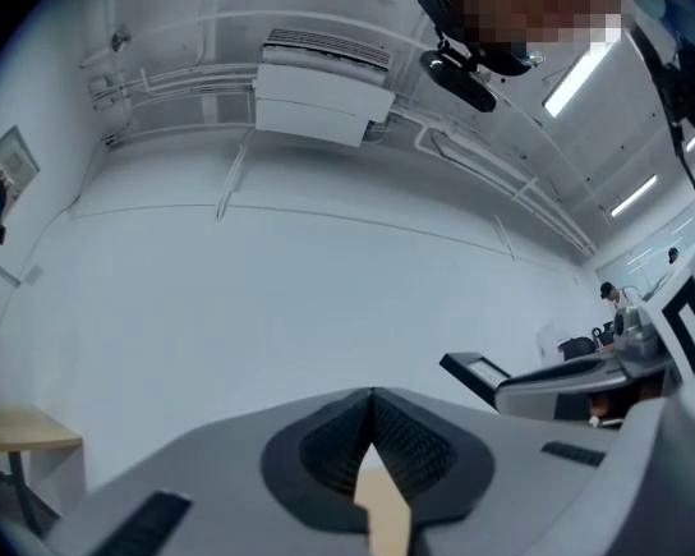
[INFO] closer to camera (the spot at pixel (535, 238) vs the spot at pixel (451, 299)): the spot at pixel (451, 299)
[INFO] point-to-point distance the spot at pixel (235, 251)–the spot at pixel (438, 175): 6.8 feet
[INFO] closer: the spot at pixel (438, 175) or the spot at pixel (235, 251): the spot at pixel (235, 251)
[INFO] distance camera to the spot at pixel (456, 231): 4.5 feet
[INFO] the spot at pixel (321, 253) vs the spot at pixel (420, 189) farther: the spot at pixel (420, 189)
